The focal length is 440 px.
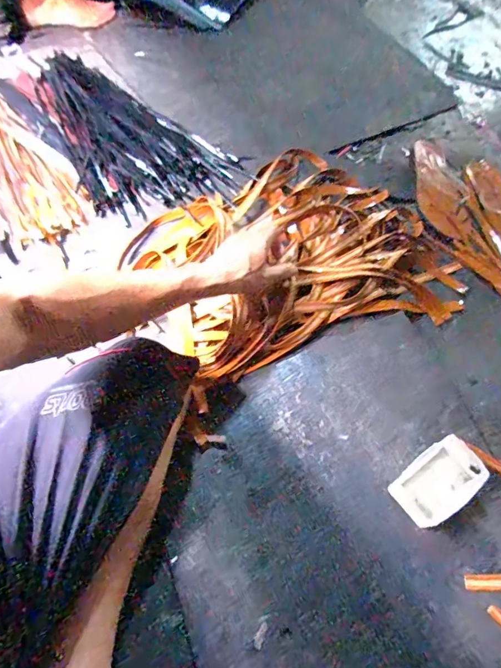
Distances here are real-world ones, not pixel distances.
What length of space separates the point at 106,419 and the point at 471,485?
43.9 centimetres

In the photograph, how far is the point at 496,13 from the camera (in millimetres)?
1216

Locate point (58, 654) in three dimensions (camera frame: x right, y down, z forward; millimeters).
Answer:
(-191, 321, 447)

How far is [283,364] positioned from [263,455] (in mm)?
131

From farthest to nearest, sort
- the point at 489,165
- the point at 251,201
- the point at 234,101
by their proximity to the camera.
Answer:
the point at 234,101, the point at 489,165, the point at 251,201

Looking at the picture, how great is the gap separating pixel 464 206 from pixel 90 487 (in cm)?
79.1

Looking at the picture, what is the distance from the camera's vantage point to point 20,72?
103.7 centimetres

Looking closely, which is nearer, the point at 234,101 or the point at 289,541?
the point at 289,541

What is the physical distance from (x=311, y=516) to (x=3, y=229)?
2.258 feet

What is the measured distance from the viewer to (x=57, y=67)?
3.314ft

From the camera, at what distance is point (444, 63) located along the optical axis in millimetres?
1073

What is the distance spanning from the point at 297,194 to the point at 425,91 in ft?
1.66

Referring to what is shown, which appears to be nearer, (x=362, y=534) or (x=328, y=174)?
(x=362, y=534)

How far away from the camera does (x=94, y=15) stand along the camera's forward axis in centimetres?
114.9

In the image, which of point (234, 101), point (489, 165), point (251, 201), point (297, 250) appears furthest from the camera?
point (234, 101)

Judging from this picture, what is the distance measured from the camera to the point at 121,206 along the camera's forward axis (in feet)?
2.59

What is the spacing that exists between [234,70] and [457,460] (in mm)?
1149

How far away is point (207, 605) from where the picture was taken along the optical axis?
502 mm

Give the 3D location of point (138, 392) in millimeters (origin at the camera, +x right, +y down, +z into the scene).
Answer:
(-132, 69, 524)

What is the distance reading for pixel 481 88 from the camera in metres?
1.04

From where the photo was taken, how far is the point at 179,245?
723 mm

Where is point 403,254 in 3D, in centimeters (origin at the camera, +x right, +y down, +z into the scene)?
(25.5, -13.2, 71.4)

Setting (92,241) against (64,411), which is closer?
(64,411)
